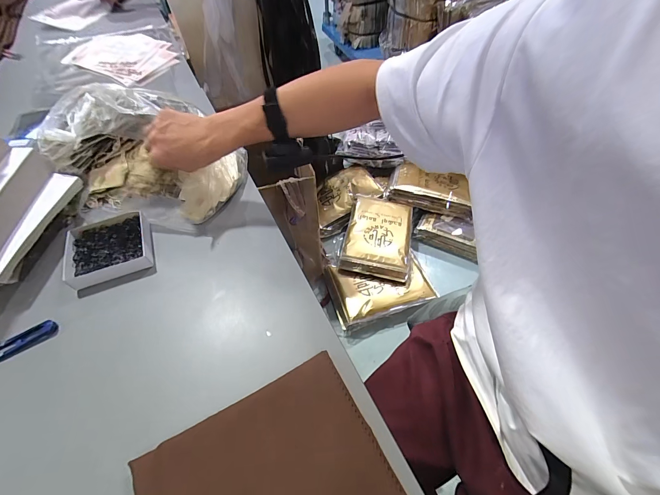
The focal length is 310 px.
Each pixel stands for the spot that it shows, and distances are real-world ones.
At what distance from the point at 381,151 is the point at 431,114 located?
1106 millimetres

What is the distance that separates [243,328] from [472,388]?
0.33 m

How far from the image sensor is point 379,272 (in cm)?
111.6

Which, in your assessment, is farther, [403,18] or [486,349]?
[403,18]

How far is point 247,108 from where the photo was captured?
42.1 centimetres

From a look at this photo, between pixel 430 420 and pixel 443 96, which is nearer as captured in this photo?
pixel 443 96

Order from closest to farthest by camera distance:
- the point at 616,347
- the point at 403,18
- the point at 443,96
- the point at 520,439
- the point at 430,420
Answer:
the point at 616,347
the point at 443,96
the point at 520,439
the point at 430,420
the point at 403,18

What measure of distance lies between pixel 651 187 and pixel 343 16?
2.28 meters

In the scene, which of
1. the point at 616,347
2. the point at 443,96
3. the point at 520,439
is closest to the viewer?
the point at 616,347

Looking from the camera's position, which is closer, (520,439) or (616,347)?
(616,347)

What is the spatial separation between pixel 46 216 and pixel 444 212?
1220 millimetres

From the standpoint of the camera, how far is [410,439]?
0.40 meters

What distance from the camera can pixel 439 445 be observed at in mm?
398

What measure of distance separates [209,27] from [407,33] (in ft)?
3.52

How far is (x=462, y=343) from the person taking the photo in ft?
1.44

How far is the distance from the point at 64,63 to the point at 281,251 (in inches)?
34.51

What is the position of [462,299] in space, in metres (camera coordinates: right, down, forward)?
(0.274, 0.108, 0.647)

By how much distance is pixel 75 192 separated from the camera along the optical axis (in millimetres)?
518

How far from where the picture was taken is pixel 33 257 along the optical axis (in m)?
0.48

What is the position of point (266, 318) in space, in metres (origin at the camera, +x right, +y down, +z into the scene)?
(-0.087, 0.097, 0.426)

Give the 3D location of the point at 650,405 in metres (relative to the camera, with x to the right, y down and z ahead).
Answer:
(0.251, 0.124, 0.244)

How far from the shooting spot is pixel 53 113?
0.52 meters

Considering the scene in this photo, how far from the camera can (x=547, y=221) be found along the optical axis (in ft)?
0.84
